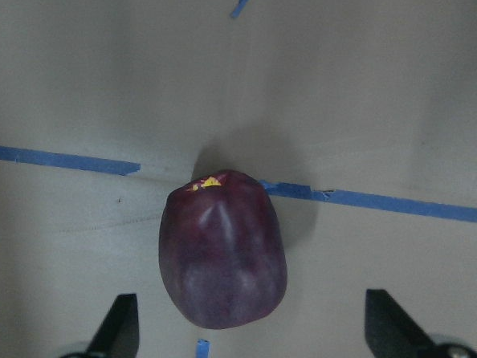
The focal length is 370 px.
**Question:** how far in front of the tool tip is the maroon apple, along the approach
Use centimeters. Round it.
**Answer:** 3 centimetres

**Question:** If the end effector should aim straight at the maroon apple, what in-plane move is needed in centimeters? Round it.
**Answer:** 1 centimetre to the left, 0 centimetres up

